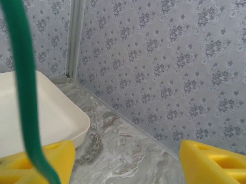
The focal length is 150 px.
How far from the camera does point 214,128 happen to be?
1.592 ft

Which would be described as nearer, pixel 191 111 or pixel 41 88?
pixel 191 111

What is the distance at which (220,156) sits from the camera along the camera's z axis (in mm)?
70

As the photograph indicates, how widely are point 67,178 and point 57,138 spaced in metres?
0.414

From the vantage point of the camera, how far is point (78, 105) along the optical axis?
1.963 feet

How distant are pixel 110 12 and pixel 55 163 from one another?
0.592m

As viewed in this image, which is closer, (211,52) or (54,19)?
(211,52)

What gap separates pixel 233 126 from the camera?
45.2cm

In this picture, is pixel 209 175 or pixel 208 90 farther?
pixel 208 90

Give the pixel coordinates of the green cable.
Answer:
(24,96)

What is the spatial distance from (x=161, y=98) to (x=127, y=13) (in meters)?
0.329

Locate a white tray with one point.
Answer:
(38, 115)

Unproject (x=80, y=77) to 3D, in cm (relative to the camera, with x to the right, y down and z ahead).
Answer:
(-22.8, -7.4, 78.0)

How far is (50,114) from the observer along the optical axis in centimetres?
51.6

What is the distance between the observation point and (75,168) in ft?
1.312

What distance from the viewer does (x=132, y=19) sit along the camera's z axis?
1.711ft

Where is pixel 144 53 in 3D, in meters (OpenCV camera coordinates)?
(0.069, -0.137, 0.539)

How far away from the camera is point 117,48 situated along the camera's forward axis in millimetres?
595

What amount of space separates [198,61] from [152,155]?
0.333m
